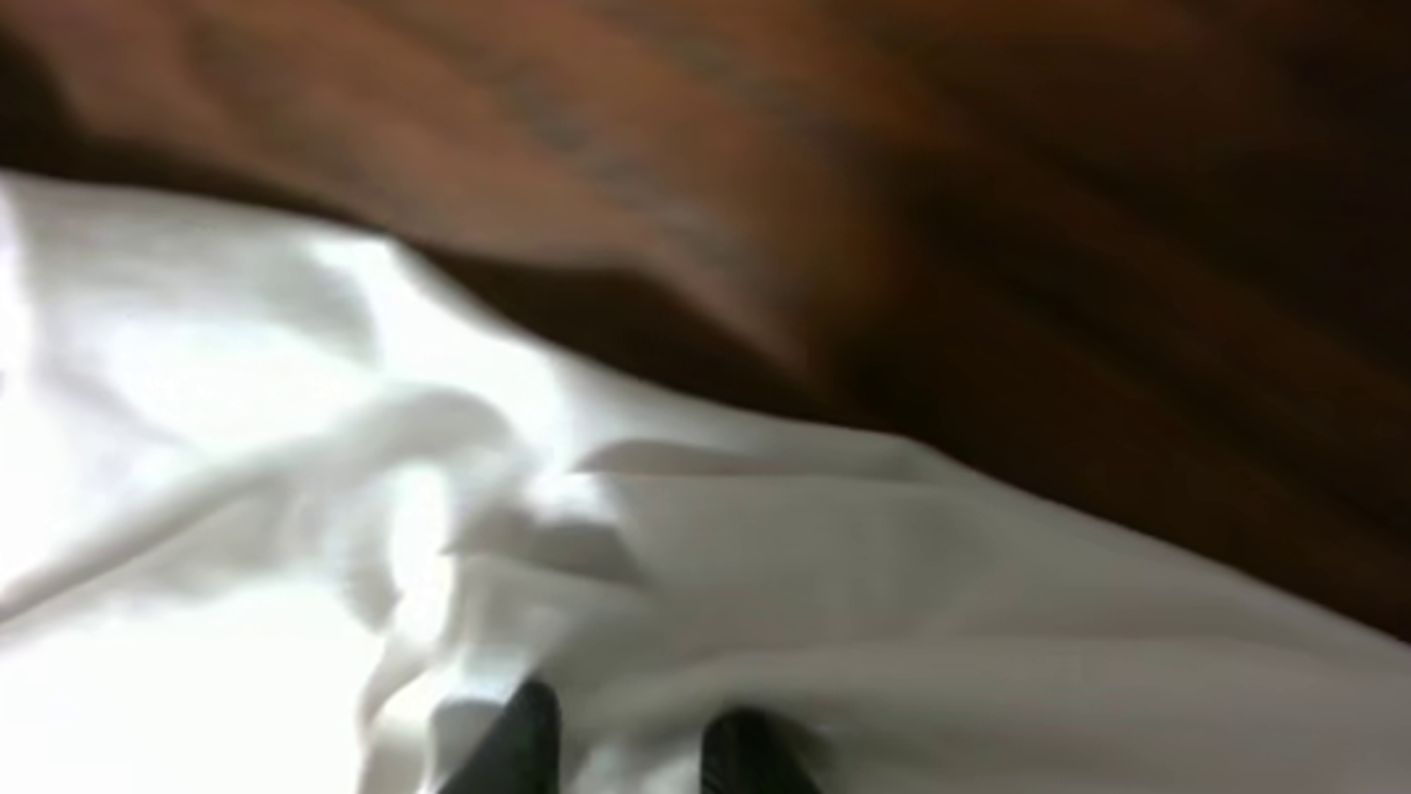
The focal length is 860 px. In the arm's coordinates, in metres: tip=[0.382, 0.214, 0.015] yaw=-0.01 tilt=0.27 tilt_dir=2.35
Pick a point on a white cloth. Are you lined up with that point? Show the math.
White cloth: pixel (225, 505)
Where the gripper would land: (646, 699)
Offset right in the picture ≈ -0.058 m
Offset up in the picture ≈ 0.020 m
Picture right, in the arm's axes = (cos(yaw), sin(yaw)) = (cos(-0.01), sin(-0.01)) = (1.000, -0.010)
Picture up, in the arm's axes = (-sin(yaw), cos(yaw)) = (0.010, 1.000)
Move = offset right × picture right + offset up × picture up = -0.058 × (1.000, -0.010) + 0.020 × (0.010, 1.000) = (-0.058, 0.021) m
Target = tip + move = (0.382, 0.214) + (-0.058, 0.021) = (0.324, 0.235) m
Distance to move = √((-0.058)² + 0.021²) = 0.062 m
Lined up (within 0.02 m)? 0.062 ≥ 0.02, so no
